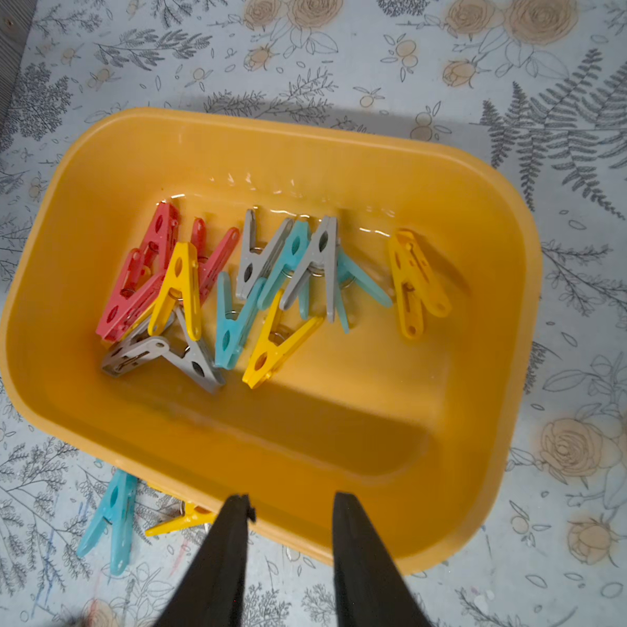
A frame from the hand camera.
Q1. If the image were flipped top to bottom before planning, on which side, left or right, would the yellow clothespin at pixel x=415, y=281 appear?
A: left
B: right
A1. B

Q2. If the image were rotated 90 degrees clockwise, would the yellow clothespin at pixel x=415, y=281 be above or below the red clothespin at pixel x=136, y=292?
A: below
B: above
A2. A

